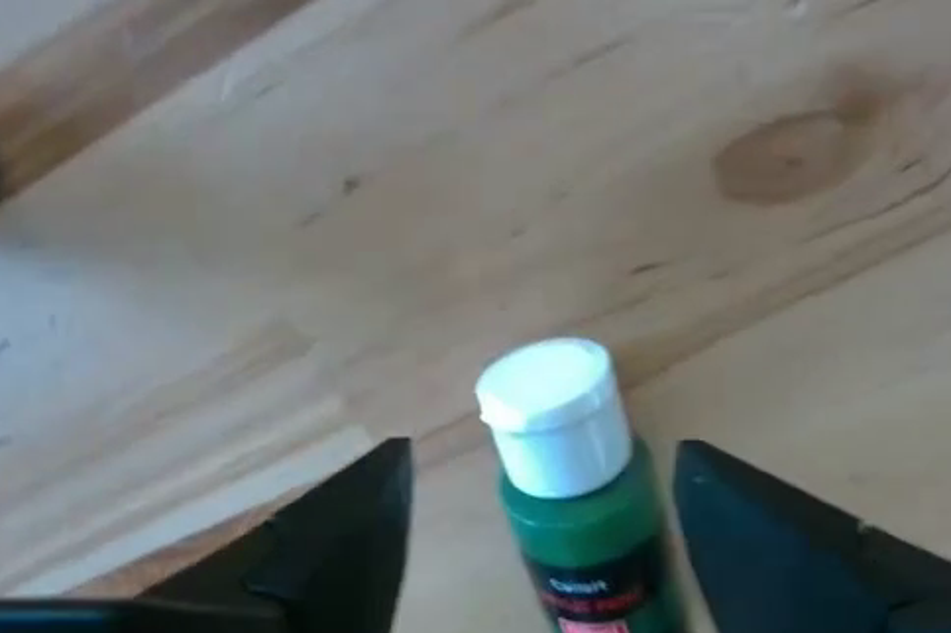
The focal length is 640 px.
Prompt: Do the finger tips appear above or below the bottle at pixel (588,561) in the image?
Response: above

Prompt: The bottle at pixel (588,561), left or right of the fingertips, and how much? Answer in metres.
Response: 0.011 right

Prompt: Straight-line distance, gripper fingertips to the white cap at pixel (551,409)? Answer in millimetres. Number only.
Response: 13

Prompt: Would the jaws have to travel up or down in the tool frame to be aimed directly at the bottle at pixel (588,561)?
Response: down

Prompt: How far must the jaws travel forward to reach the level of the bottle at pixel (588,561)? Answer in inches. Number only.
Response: 0.4

